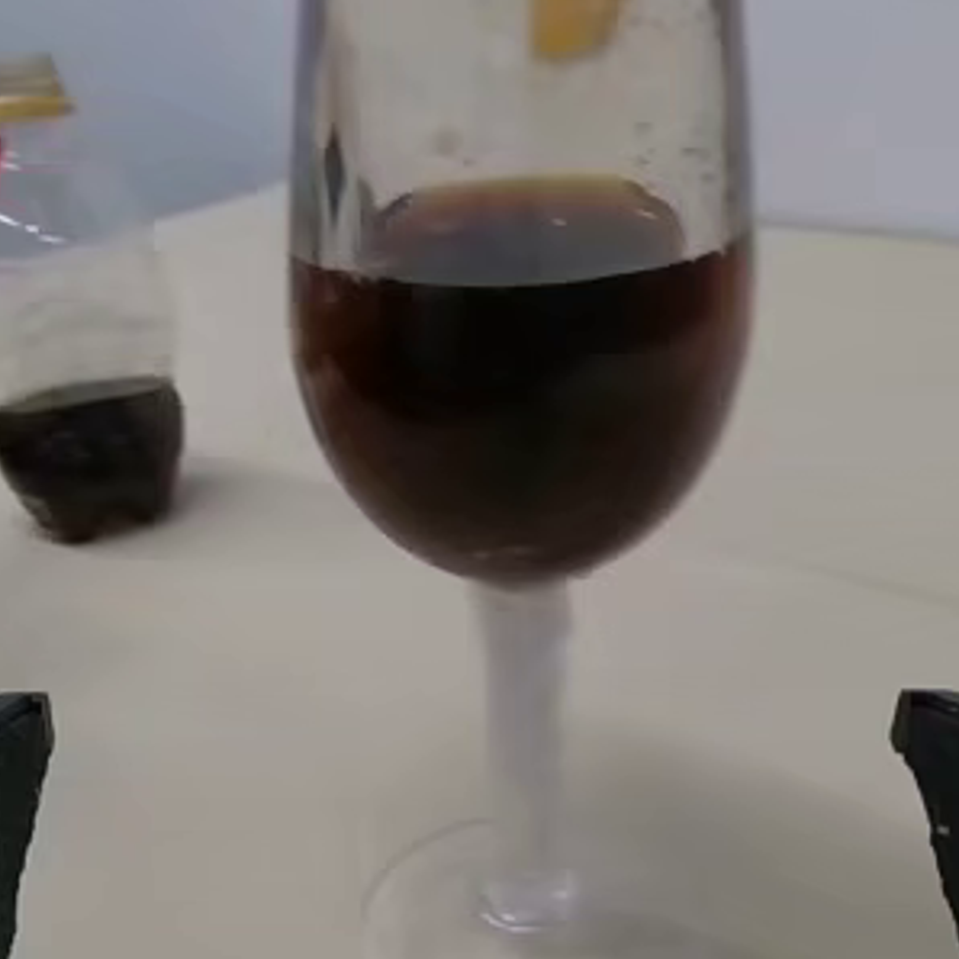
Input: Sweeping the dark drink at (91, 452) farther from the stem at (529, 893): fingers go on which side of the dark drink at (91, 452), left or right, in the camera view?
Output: right
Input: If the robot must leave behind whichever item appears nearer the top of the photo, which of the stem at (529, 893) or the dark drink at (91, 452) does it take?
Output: the stem
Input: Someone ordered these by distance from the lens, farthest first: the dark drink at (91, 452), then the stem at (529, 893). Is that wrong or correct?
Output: correct
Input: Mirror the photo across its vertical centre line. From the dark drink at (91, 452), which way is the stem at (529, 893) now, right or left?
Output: left
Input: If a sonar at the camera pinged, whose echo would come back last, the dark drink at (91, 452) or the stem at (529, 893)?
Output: the dark drink
